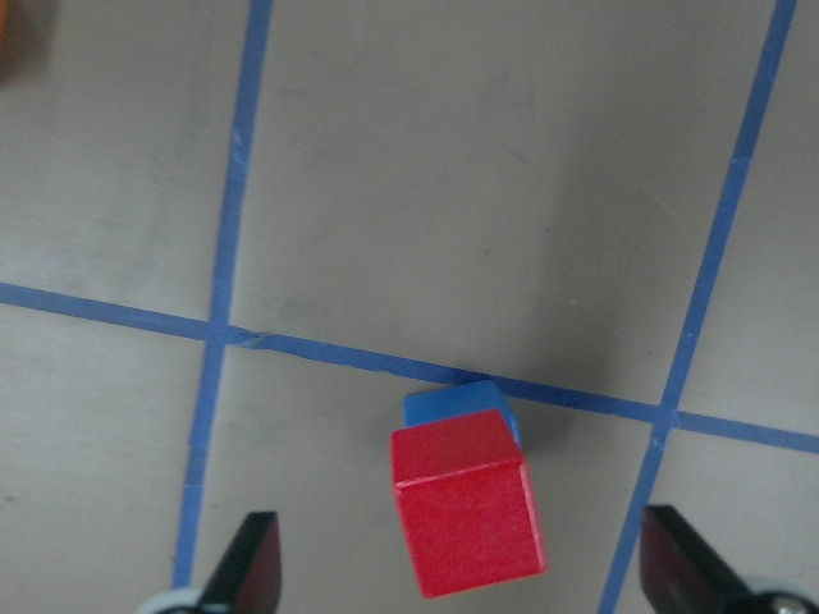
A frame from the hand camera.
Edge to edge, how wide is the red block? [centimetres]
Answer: ~5 cm
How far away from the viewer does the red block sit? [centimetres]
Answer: ~20 cm
